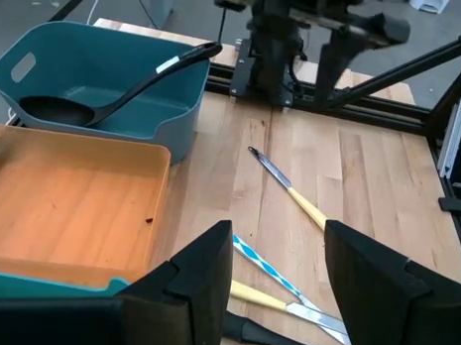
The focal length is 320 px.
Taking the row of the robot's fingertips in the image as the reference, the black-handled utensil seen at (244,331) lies below it.
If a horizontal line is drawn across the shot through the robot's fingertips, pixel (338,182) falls above it.
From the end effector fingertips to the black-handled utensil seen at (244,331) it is 0.299 m.
